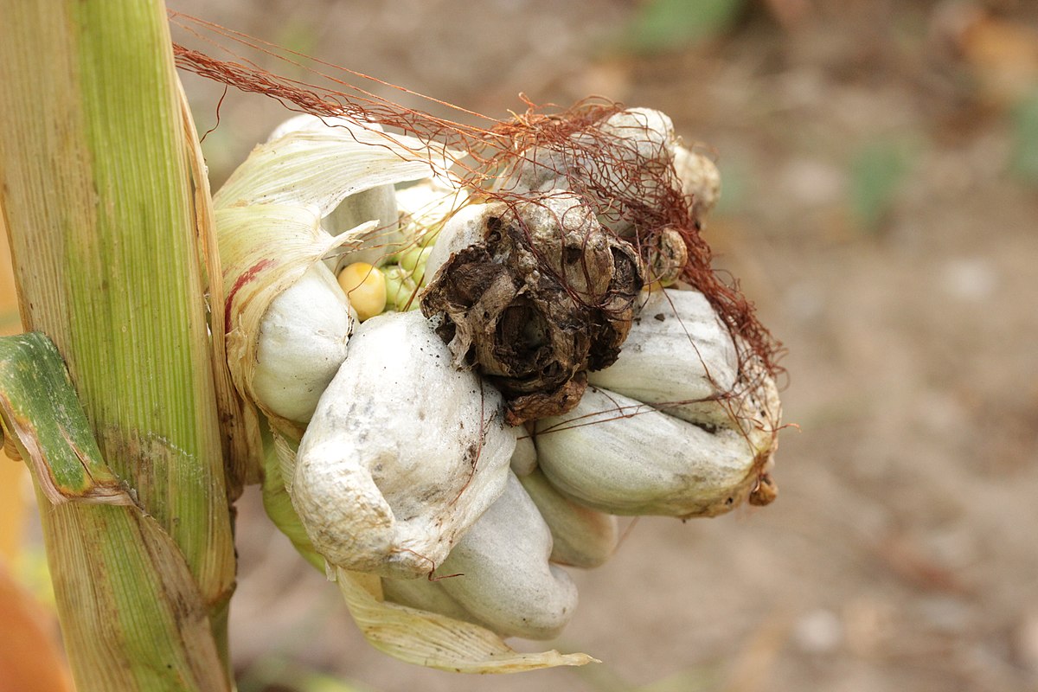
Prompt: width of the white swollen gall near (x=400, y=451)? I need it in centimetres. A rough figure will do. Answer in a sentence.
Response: From the image, the width of the white swollen gall near (x=400, y=451) is estimated at 3 cm.

